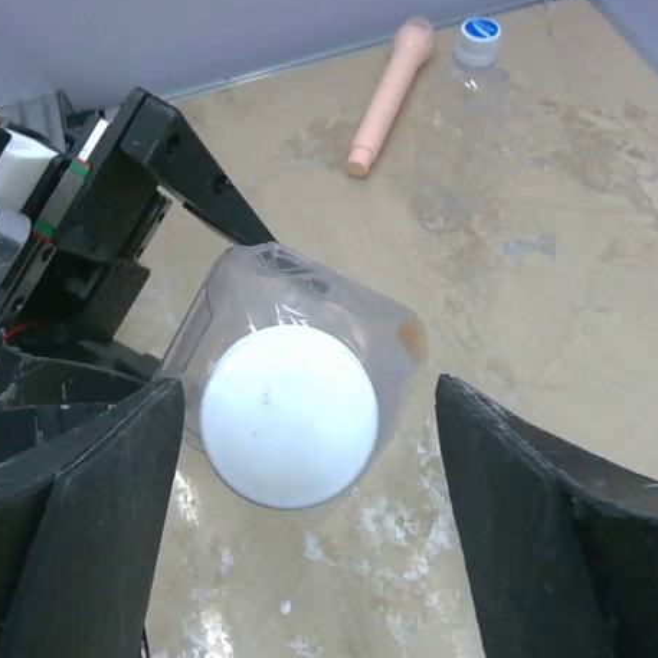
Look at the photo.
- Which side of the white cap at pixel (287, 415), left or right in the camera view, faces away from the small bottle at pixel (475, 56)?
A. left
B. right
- A.
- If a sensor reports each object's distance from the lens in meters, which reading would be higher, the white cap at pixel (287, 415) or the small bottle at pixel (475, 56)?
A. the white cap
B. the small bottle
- B.
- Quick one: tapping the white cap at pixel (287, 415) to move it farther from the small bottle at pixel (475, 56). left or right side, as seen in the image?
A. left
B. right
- B.
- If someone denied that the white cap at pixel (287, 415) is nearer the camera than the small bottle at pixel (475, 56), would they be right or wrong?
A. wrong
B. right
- A.
